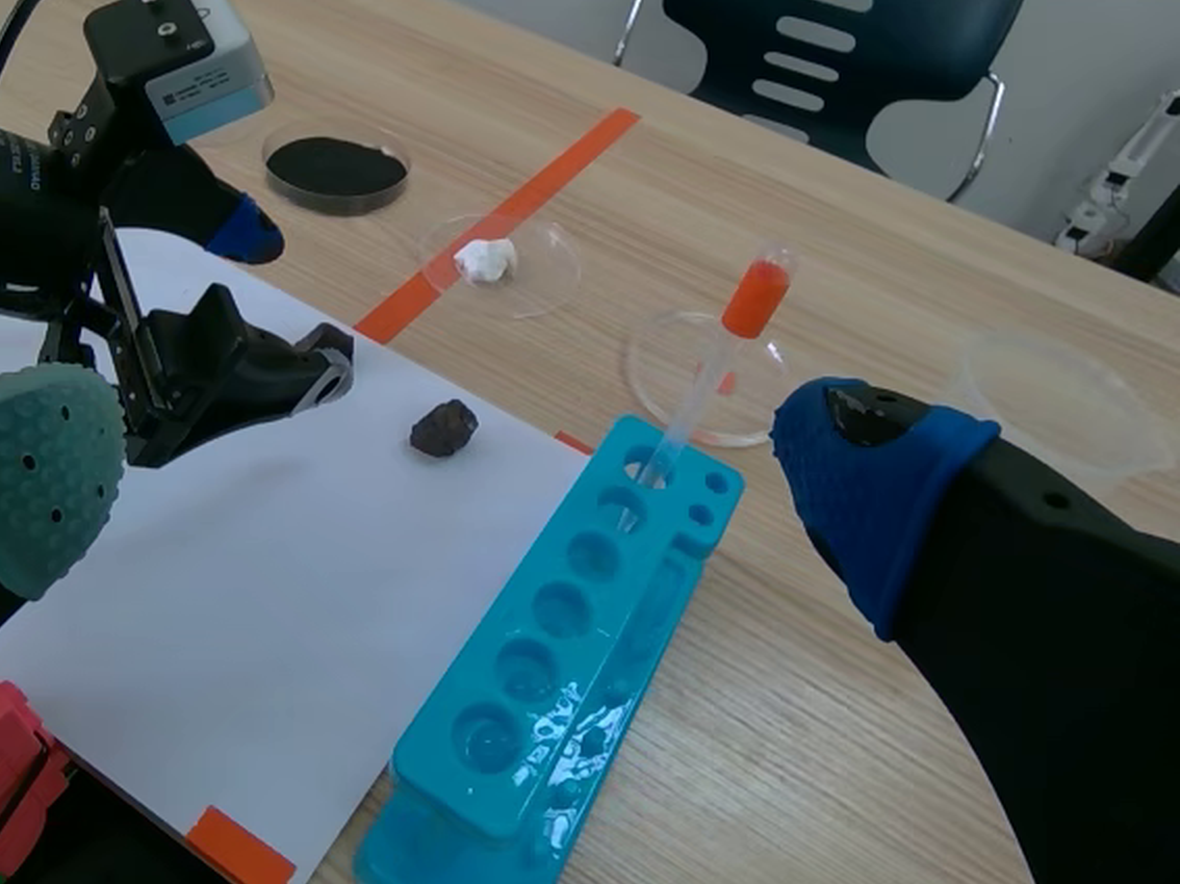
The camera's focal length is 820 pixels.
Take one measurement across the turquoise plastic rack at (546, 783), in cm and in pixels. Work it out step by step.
True size ≈ 5.3 cm
Opposite edges: (469, 637), (632, 715)
Size in the image = √((632 − 469)² + (715 − 637)²) = 181 px
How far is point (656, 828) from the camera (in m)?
0.273
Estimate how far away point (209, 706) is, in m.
0.273
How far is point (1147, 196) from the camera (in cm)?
168.6
